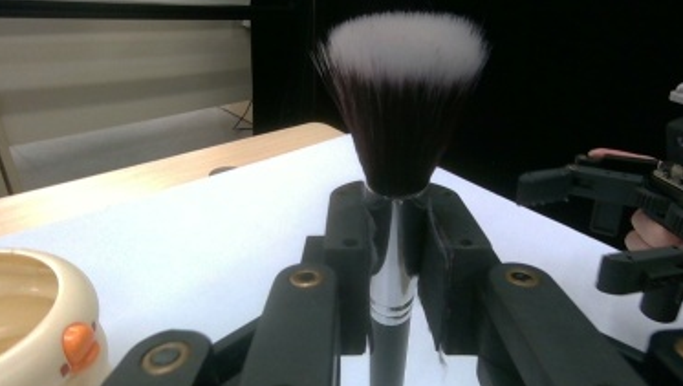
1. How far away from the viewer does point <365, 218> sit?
8.6 cm
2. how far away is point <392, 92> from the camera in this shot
7.2 cm
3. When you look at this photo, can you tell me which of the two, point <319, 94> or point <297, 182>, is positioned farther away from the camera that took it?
Point <319, 94>
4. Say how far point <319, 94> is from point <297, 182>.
113.4 cm
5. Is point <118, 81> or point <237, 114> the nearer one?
Point <118, 81>
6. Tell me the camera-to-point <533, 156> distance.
100.9 cm
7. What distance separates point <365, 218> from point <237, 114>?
221.9 cm
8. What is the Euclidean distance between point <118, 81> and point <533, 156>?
136.8 cm
